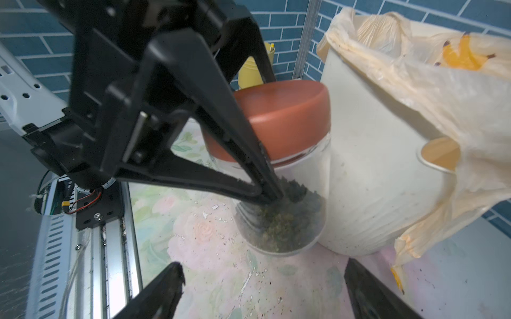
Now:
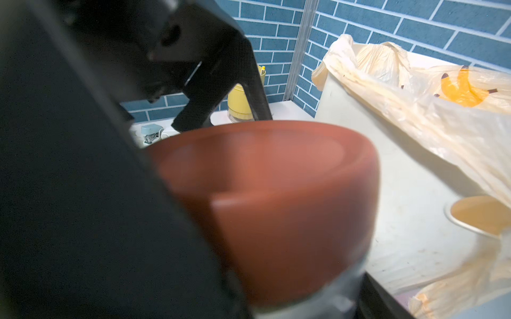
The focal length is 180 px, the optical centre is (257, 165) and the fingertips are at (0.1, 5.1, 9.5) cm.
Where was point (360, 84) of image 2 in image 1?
[351, 51]
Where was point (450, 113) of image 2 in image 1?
[416, 69]
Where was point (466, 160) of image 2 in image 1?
[426, 107]
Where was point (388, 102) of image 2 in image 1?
[371, 65]
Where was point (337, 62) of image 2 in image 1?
[335, 33]
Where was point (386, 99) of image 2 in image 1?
[370, 62]
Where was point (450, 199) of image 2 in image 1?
[421, 143]
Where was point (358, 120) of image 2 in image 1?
[351, 84]
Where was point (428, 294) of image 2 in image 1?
[411, 234]
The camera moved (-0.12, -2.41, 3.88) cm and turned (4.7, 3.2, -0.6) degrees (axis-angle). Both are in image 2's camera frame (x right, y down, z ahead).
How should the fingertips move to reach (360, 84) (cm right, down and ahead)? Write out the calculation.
In image 1: (351, 51)
Lens distortion: small
Corrected for the turn = (351, 51) rotated by (-4.7, -3.2, 0.6) degrees = (336, 74)
Shift in x = 336 - 360 = -24 px
Pixels from centre = 336 - 257 = 79 px
Depth = (focal length × move right - pixels from centre × move ahead) / shift = (180 × (-0.12) - 79 × 3.88) / (-24) = (-21.6 - 306.52) / (-24) = -328.12 / (-24) = 13.7 cm
Right of the camera ≈ 7.8 cm
Down from the camera ≈ -5.8 cm
From the fingertips = (right, down, depth) - fingertips = (7.8, -5.8, 13.7) - (0.1, 5.1, 9.5) = (7.7, -10.9, 4.2) cm
Between the fingers? no
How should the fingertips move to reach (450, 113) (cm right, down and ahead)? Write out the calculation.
In image 1: (416, 69)
Lens distortion: small
Corrected for the turn = (416, 69) rotated by (-4.7, -3.2, 0.6) degrees = (394, 92)
Shift in x = 394 - 450 = -56 px
Pixels from centre = 394 - 257 = 137 px
Depth = (focal length × move right - pixels from centre × move ahead) / shift = (180 × (-0.12) - 137 × 3.88) / (-56) = (-21.6 - 531.56) / (-56) = -553.16 / (-56) = 9.9 cm
Right of the camera ≈ 10.7 cm
Down from the camera ≈ -2.7 cm
From the fingertips = (right, down, depth) - fingertips = (10.7, -2.7, 9.9) - (0.1, 5.1, 9.5) = (10.6, -7.8, 0.4) cm
Between the fingers? no
